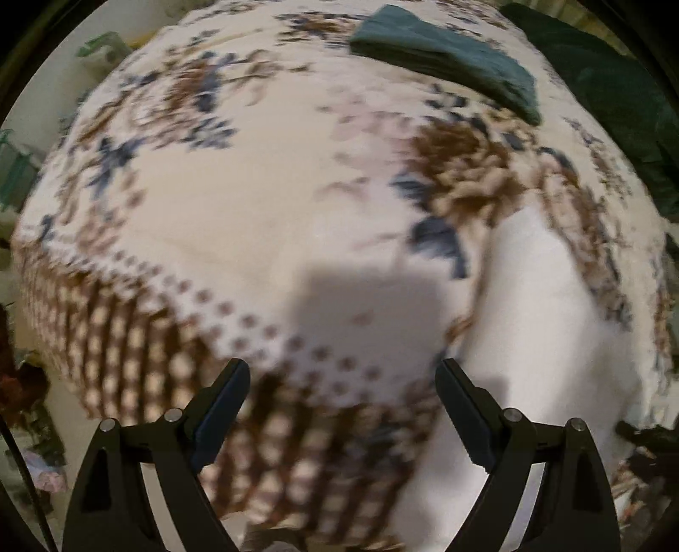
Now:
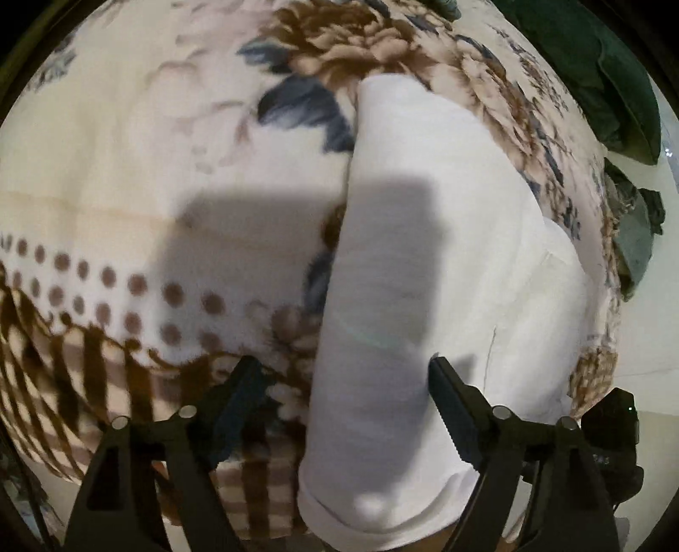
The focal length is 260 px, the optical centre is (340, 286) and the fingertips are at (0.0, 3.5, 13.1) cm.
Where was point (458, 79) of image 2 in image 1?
[542, 202]
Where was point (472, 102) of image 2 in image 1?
[551, 224]
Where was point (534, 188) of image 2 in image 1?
[594, 294]
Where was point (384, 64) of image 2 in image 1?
[491, 198]
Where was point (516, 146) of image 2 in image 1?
[582, 259]
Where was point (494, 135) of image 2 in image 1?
[565, 253]
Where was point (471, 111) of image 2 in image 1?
[551, 235]
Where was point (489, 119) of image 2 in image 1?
[563, 240]
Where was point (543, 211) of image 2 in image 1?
[598, 313]
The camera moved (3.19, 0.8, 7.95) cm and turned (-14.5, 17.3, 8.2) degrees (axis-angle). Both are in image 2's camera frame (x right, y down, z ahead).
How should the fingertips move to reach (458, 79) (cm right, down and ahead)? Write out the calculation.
Same point in image 1: (542, 202)
Lens distortion: too large to triangulate
Estimated depth ≈ 16.7 cm
Right of the camera ≈ 11.2 cm
Down from the camera ≈ -19.5 cm
From the fingertips = (right, down, depth) − fingertips = (11.2, -19.5, 16.7) − (0.0, 3.5, 13.1) = (11.2, -23.0, 3.6) cm
Would the fingertips close on that exact spot? no
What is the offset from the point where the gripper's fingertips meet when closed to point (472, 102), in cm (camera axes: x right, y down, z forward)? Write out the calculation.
Same point in image 1: (551, 224)
Lens distortion: too large to triangulate
Estimated depth ≈ 17.1 cm
Right of the camera ≈ 12.2 cm
Down from the camera ≈ -16.9 cm
From the fingertips = (right, down, depth) − fingertips = (12.2, -16.9, 17.1) − (0.0, 3.5, 13.1) = (12.2, -20.4, 4.0) cm
Would the fingertips close on that exact spot? no
